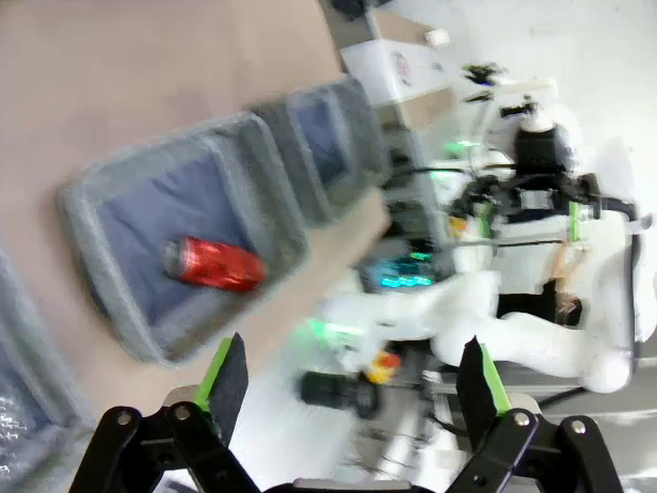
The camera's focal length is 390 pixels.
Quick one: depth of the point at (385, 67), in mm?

1422 mm.

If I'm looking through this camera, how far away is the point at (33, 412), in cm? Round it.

29 cm.

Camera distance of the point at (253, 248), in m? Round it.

0.59 m.

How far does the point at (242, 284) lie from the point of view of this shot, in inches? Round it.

21 in.

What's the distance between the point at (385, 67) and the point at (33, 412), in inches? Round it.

60 in.

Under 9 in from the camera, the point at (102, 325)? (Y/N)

N.

